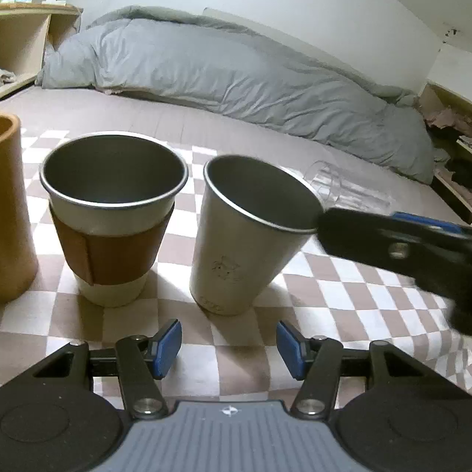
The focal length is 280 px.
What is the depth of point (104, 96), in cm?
71.0
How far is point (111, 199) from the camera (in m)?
0.18
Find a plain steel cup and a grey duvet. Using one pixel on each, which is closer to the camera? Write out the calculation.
Plain steel cup: pixel (240, 239), depth: about 15.3 cm
Grey duvet: pixel (175, 57), depth: about 74.1 cm
Depths: 15.3 < 74.1
Closer to the camera: plain steel cup
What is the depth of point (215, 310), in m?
0.21
